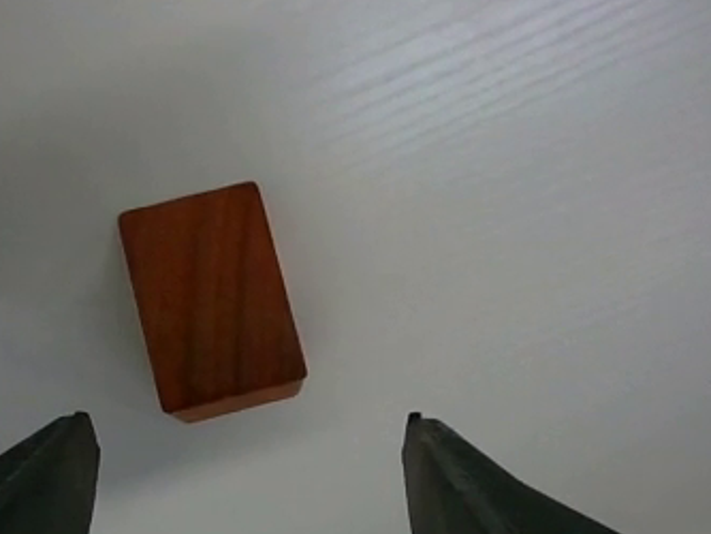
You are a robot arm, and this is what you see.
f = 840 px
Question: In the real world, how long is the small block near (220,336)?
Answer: ~0.044 meters

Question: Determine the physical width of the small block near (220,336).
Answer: ~0.029 meters

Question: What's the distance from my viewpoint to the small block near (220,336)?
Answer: ~0.167 meters

